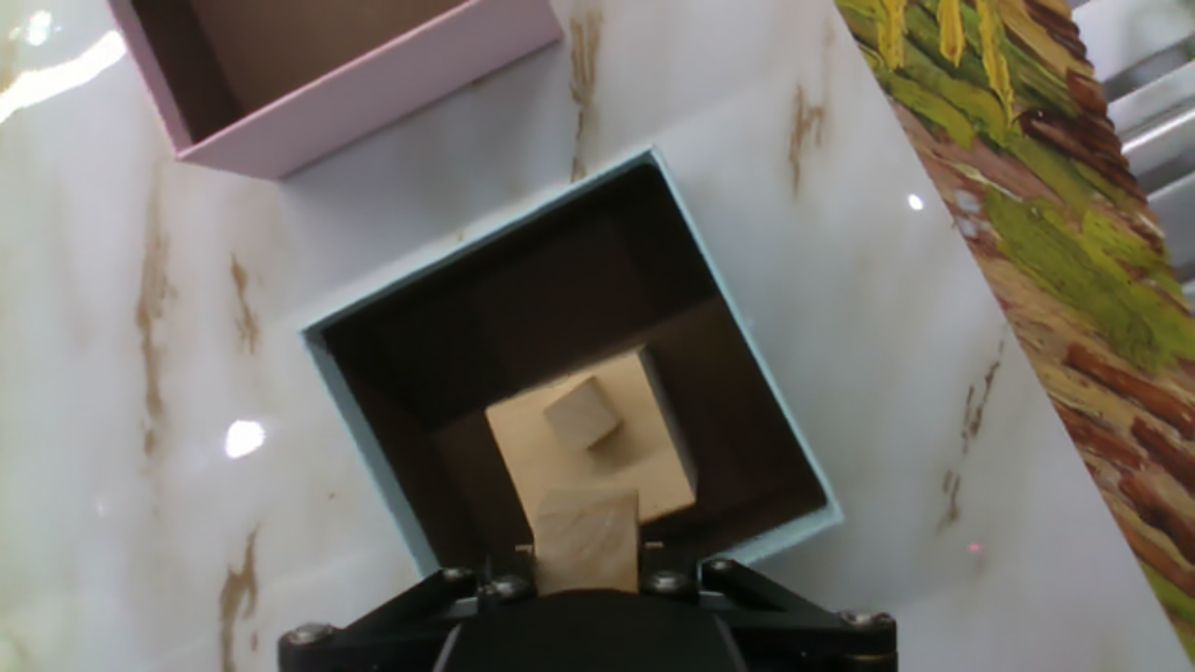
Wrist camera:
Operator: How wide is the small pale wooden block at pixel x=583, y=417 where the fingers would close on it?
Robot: About 0.020m across.
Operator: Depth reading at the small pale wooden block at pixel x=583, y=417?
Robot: 0.287m.
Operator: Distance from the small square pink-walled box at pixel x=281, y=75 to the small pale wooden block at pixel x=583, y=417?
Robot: Somewhere around 0.208m.
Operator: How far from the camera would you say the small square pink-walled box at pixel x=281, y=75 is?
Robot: The small square pink-walled box at pixel x=281, y=75 sits about 0.367m away.
